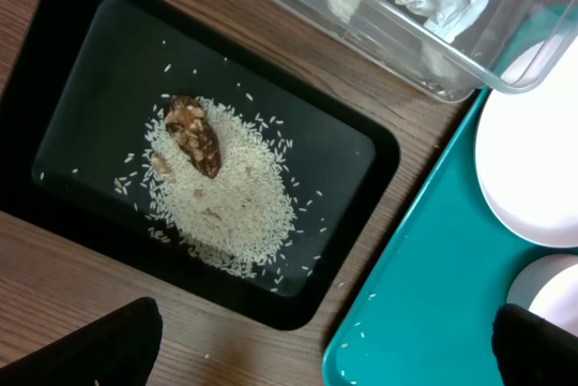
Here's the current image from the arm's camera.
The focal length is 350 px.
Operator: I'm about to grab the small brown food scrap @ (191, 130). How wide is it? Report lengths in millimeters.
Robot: Something like 26 millimeters.
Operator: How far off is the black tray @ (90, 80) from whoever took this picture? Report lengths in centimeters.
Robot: Approximately 27.0 centimeters.
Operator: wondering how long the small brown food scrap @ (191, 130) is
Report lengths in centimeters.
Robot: Approximately 7.0 centimeters.
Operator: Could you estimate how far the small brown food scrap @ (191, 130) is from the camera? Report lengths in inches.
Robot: That's 10.4 inches.
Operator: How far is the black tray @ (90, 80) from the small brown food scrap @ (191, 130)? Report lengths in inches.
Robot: About 3.6 inches.
